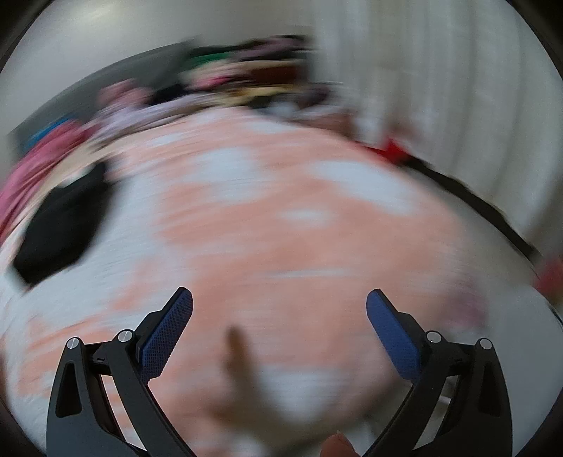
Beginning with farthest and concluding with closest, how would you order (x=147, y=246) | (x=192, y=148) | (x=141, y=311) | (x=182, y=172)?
(x=192, y=148)
(x=182, y=172)
(x=147, y=246)
(x=141, y=311)

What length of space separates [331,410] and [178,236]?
0.642 feet

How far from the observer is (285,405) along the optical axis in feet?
0.307

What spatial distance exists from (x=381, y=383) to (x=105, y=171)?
44.4cm

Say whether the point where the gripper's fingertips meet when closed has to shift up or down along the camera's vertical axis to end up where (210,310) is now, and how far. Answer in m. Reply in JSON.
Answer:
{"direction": "down", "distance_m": 0.021}

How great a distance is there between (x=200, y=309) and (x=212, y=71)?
69.86 inches

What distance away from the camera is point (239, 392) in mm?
100

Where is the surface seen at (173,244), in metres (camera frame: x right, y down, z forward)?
(-0.103, 0.013, 0.190)

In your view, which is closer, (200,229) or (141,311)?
(141,311)

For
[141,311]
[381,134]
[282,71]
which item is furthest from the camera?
[282,71]

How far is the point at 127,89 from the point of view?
44.61 inches

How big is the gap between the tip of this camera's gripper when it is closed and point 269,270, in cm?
4.0

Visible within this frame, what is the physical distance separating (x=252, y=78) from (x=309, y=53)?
1.799 ft

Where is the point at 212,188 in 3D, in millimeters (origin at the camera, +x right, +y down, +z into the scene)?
(-85, -54, 259)

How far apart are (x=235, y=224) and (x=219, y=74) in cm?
165.2

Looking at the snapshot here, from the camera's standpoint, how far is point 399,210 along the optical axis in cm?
21.6

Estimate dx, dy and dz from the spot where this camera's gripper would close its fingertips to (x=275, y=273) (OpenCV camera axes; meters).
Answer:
(-0.004, -0.004, 0.036)

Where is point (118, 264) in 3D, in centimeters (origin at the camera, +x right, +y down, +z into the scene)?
(-16.3, 3.4, 17.1)

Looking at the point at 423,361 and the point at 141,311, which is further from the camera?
the point at 141,311

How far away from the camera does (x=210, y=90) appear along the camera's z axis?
1302 millimetres

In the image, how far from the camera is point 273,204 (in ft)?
0.760

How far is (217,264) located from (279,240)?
57 millimetres

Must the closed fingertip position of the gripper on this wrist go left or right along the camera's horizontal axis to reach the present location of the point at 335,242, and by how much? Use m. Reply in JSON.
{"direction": "right", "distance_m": 0.048}

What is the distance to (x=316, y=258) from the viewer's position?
0.574 feet

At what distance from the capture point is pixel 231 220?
0.215 metres

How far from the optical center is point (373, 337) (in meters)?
0.121
